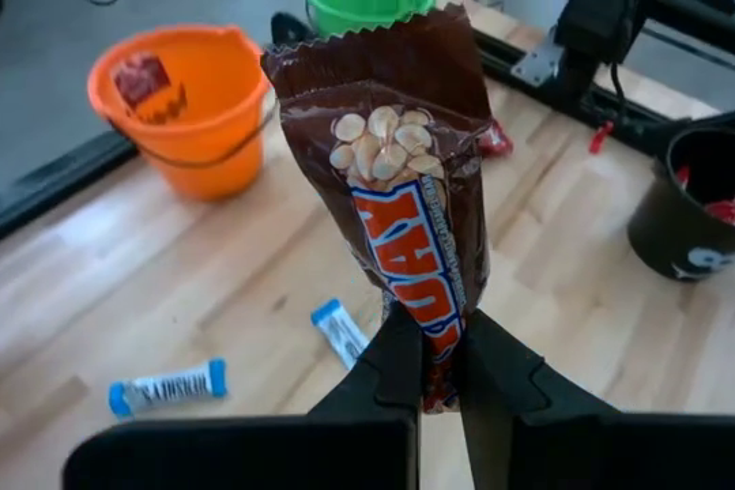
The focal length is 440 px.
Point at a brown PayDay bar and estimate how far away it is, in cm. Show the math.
Location: (381, 89)
Endpoints: (362, 32), (453, 354)
Apparent span = sqrt((453 - 362)**2 + (354 - 32)**2) = 335 px
True span ~ 6.3 cm
Depth = focal length * true span / apparent span = 440 * 6.3 / 335 = 8.3 cm
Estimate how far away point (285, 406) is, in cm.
39.1
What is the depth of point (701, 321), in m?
0.47
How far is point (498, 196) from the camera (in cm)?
54.9
